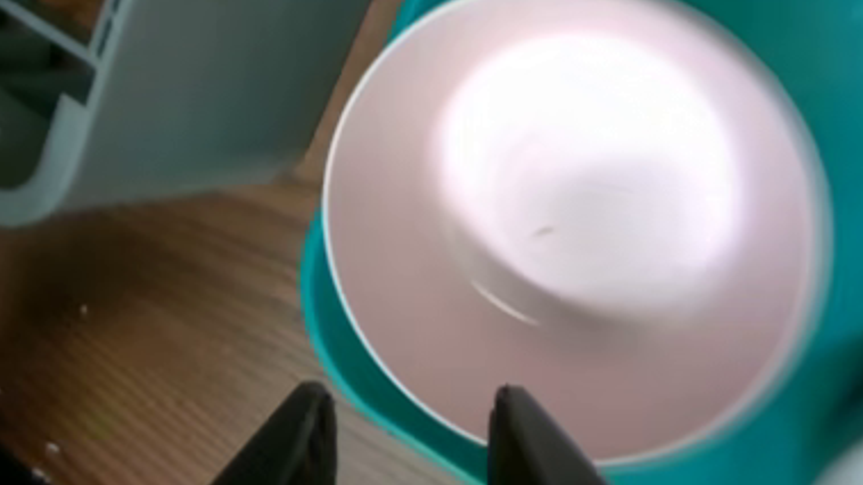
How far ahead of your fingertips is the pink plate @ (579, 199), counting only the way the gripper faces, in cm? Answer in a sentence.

The remaining forward travel before the fingers are even with the pink plate @ (579, 199) is 12.2 cm.

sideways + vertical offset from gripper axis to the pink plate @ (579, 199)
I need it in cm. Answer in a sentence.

To center the pink plate @ (579, 199) on the tool axis, the gripper moves 5.0 cm right and 3.2 cm down.

